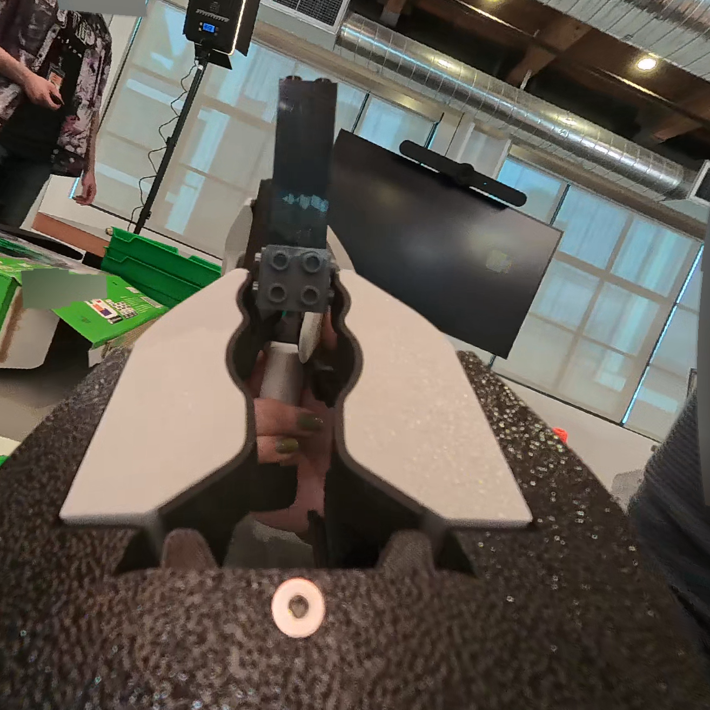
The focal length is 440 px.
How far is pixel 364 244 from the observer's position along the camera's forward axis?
112.58 inches

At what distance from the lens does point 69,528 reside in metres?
0.059

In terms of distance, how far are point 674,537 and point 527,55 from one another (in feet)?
13.312

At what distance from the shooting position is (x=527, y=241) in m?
3.111

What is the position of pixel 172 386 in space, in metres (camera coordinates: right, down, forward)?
(-0.036, 0.005, 0.082)

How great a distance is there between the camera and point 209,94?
3745 mm

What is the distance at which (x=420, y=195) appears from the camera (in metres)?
2.887

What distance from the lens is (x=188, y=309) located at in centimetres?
10.1

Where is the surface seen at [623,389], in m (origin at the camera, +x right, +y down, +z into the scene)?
(2.680, 0.273, 4.982)

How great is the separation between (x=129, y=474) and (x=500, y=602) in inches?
2.10

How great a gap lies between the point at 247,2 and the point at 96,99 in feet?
2.330

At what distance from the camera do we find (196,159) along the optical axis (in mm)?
3854

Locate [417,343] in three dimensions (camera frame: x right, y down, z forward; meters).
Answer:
(0.013, -0.004, 0.100)

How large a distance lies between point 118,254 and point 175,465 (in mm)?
518

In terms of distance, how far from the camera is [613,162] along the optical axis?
3.728 metres

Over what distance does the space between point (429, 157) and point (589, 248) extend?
2.675 m

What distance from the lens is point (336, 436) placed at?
7.8 centimetres
